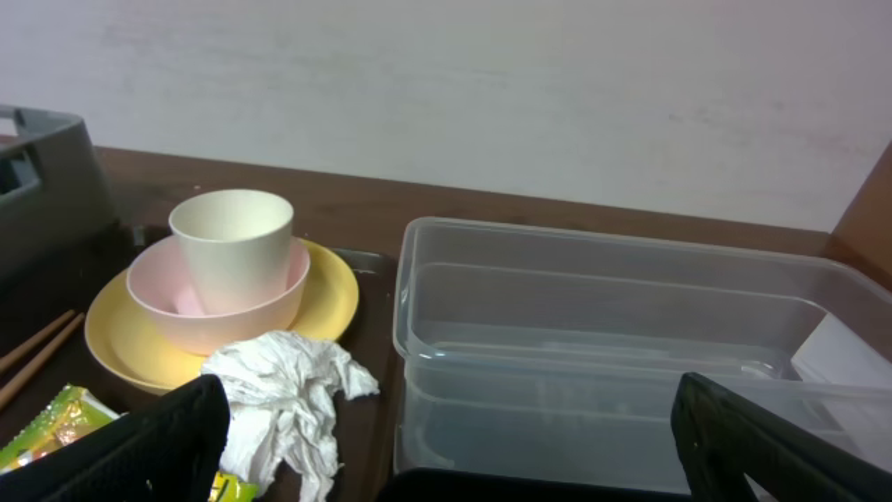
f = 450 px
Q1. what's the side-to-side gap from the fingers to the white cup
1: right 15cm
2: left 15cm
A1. 2

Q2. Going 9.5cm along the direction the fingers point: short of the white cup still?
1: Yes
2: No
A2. 1

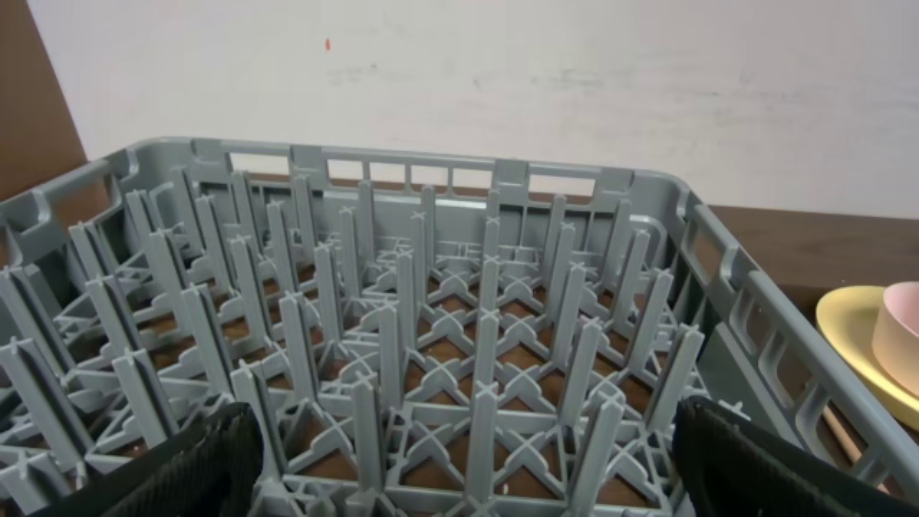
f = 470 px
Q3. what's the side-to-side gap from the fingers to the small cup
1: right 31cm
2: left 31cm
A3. 1

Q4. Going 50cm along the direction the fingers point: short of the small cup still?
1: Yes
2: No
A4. 2

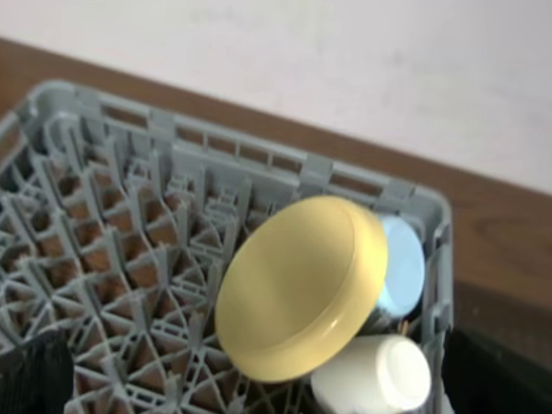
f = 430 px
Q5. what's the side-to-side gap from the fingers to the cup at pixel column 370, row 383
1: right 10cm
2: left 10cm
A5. 1

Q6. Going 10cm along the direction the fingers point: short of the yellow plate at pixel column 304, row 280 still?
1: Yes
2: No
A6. 1

